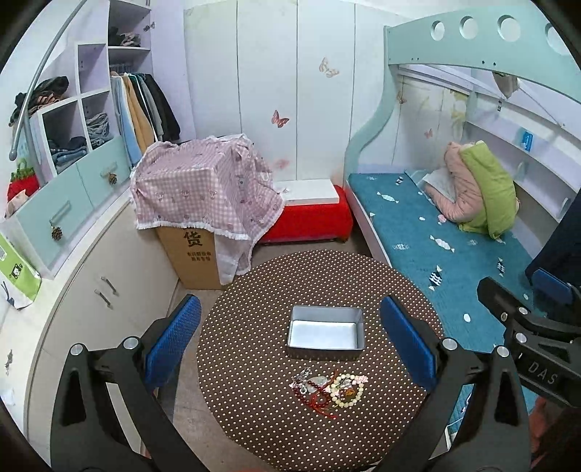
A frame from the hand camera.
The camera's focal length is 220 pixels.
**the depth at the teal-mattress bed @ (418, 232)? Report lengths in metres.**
Roughly 1.081 m.

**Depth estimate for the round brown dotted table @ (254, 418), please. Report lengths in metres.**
About 0.291 m from the camera.

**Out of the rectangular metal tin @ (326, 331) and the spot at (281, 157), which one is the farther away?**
The spot at (281, 157).

